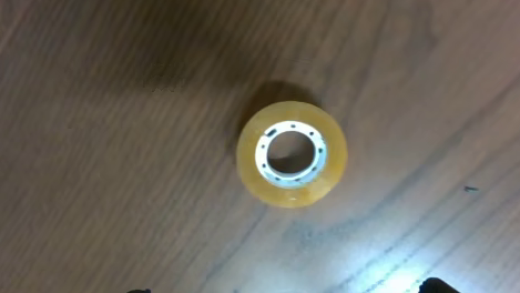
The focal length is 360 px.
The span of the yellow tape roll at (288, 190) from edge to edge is 55 mm.
